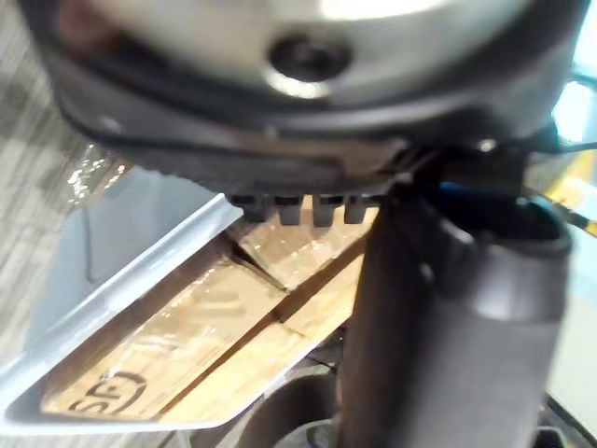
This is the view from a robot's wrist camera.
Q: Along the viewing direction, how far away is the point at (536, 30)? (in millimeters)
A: Around 38 mm.
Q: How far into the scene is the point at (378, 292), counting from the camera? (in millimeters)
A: Around 57 mm.
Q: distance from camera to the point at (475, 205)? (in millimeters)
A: Around 49 mm.
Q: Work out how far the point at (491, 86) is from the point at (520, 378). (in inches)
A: Around 1.8 in.
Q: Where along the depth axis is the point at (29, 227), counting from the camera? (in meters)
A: Around 0.668 m.
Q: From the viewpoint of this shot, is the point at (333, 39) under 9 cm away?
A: Yes.
